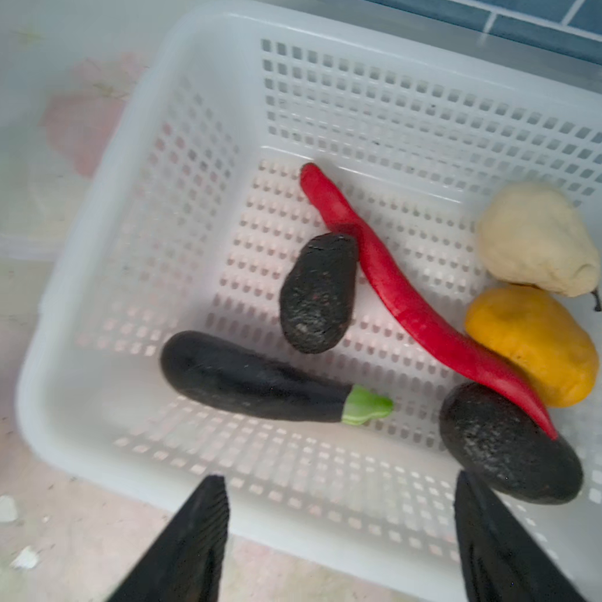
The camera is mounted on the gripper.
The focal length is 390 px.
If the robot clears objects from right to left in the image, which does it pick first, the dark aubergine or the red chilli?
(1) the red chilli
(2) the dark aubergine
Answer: (1) the red chilli
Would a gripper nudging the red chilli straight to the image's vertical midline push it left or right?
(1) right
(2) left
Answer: (2) left
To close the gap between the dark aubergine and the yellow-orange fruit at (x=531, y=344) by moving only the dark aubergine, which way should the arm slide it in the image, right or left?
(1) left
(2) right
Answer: (2) right
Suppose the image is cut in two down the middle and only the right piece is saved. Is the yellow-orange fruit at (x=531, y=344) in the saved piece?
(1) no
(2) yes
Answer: (2) yes
